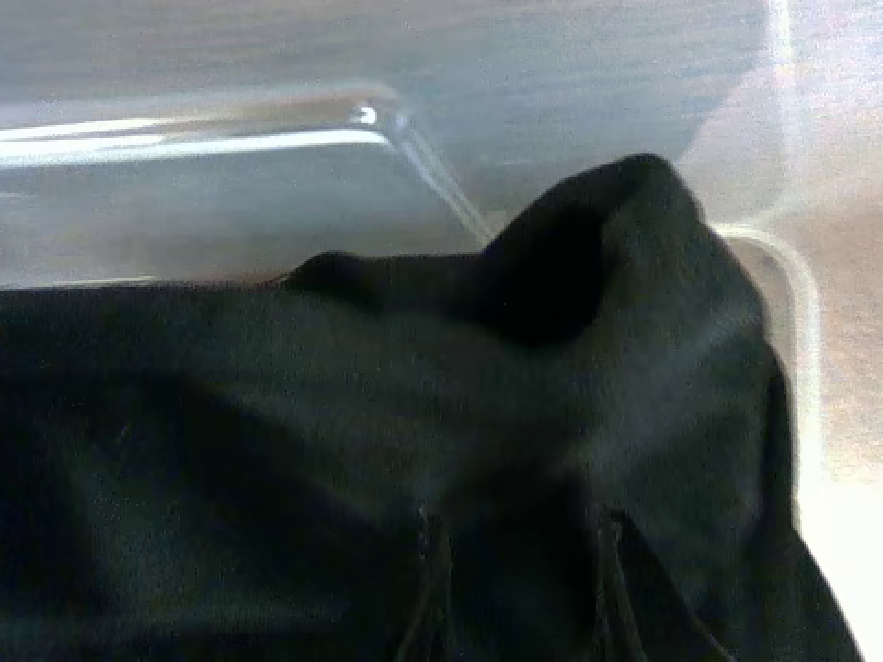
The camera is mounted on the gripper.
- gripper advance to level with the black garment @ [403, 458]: 0.04 metres
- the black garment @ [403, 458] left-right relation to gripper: left
